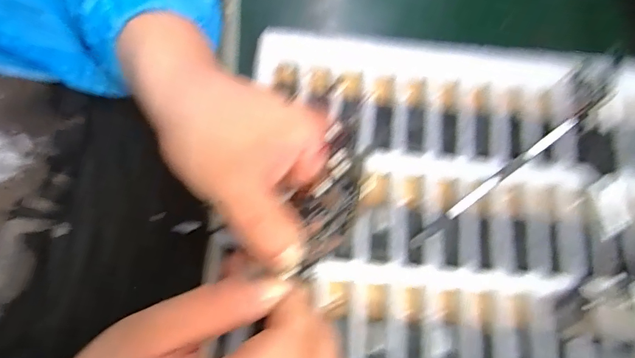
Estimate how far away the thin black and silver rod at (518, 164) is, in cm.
29.9
